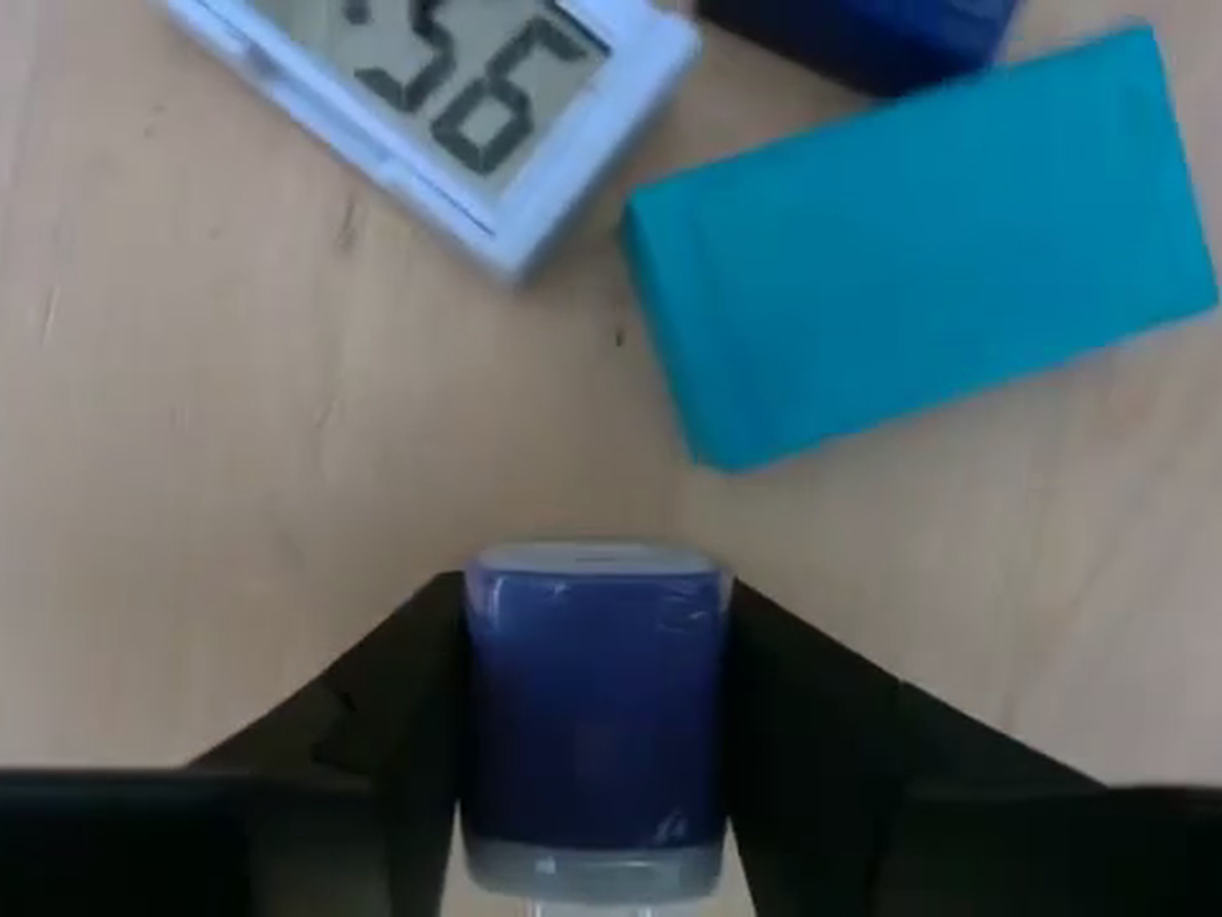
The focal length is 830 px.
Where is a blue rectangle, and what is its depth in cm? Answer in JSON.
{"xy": [897, 258], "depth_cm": 9.3}
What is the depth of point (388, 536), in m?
0.114
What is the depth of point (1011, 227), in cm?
9.2
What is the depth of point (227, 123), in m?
0.111
